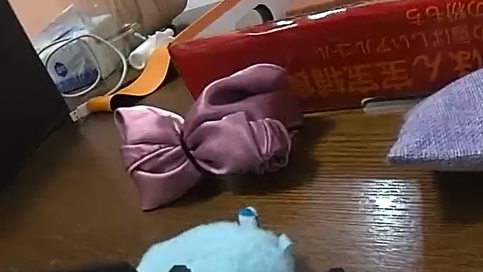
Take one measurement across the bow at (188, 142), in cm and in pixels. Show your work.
Actual span ≈ 11.6 cm
Endpoints: (122, 164), (298, 106)
Apparent span = √((298 − 122)² + (164 − 106)²) = 185 px
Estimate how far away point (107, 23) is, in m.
0.627
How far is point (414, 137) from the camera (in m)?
0.188
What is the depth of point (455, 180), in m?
0.207
